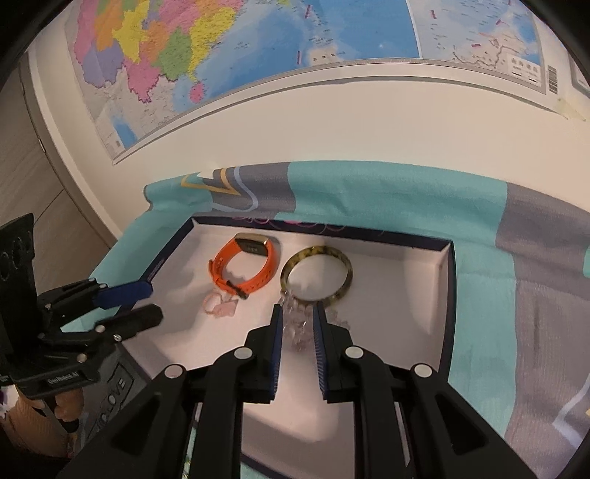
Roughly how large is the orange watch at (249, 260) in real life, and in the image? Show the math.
True size ≈ 6.5 cm
Endpoints: (219, 288), (271, 241)
Apparent size = √((271 - 219)² + (288 - 241)²) = 70 px
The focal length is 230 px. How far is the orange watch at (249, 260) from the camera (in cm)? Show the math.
Distance from the camera = focal length × true size / apparent size = 230 × 6.5 / 70 = 21.4 cm
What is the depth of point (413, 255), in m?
0.169
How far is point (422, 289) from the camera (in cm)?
15.6
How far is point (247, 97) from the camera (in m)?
0.220
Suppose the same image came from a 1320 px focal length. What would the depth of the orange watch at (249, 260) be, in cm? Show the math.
Distance from the camera = focal length × true size / apparent size = 1320 × 6.5 / 70 = 122.6 cm
